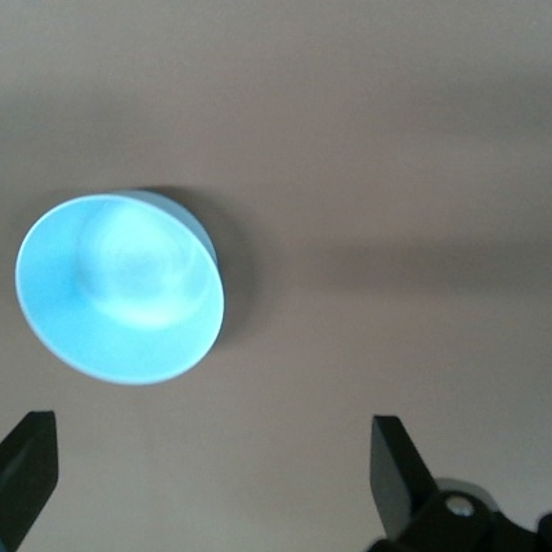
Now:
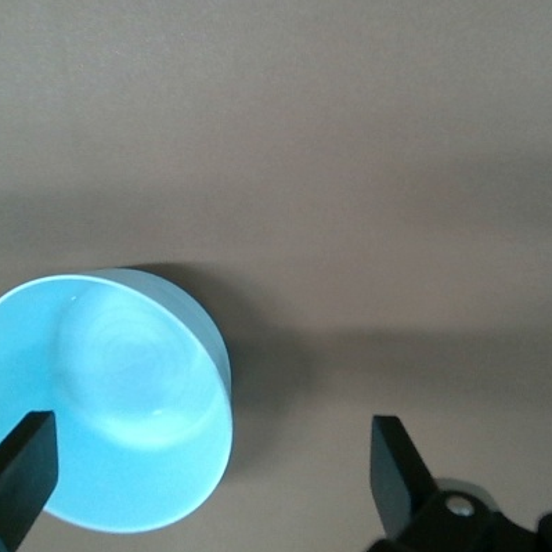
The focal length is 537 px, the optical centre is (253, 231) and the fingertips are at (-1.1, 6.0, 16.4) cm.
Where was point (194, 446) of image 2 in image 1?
[189, 324]
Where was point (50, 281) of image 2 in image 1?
[78, 202]
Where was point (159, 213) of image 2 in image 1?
[163, 146]
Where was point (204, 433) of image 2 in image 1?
[197, 315]
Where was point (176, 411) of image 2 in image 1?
[174, 297]
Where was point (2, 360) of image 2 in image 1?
[40, 261]
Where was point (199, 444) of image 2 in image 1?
[194, 323]
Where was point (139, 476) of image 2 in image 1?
[143, 345]
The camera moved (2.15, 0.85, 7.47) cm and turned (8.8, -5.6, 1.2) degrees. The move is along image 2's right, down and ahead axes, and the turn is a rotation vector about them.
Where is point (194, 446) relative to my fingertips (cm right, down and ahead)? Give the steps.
Same point in image 1: (189, 324)
Lens distortion: small
Corrected for the turn = (189, 324) rotated by (-8.8, 5.6, -1.2) degrees = (243, 412)
Disparity in x = 243 - 194 = 49 px
Pixels from centre = 243 - 253 = -10 px
Depth = (focal length * move right - pixels from centre * move ahead) / disparity = (537 * 2.15 - (-10) * 7.47) / 49 = (1154.55 - (-74.7)) / 49 = 1229.25 / 49 = 25.1 cm
Right of the camera = (x - centre x) * depth / focal length = (194 - 253) * 25.1 / 537 = -2.8 cm
Down from the camera = (y - centre y) * depth / focal length = (446 - 231) * 25.1 / 537 = 10.0 cm
From the fingertips = (right, down, depth) - fingertips = (-2.8, 10.0, 25.1) - (-1.1, 6.0, 16.4) = (-1.7, 4.0, 8.7) cm
Would the fingertips close on that exact spot? no
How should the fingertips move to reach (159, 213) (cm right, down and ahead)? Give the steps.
Same point in image 1: (163, 146)
Lens distortion: small
Corrected for the turn = (163, 146) rotated by (-8.8, 5.6, -1.2) degrees = (216, 231)
Disparity in x = 216 - 159 = 57 px
Pixels from centre = 216 - 253 = -37 px
Depth = (focal length * move right - pixels from centre * move ahead) / disparity = (537 * 2.15 - (-37) * 7.47) / 57 = (1154.55 - (-276.39)) / 57 = 1430.94 / 57 = 25.1 cm
Right of the camera = (x - centre x) * depth / focal length = (159 - 253) * 25.1 / 537 = -4.4 cm
Down from the camera = (y - centre y) * depth / focal length = (213 - 231) * 25.1 / 537 = -0.8 cm
From the fingertips = (right, down, depth) - fingertips = (-4.4, -0.8, 25.1) - (-1.1, 6.0, 16.4) = (-3.3, -6.8, 8.7) cm
Would the fingertips close on that exact spot? no
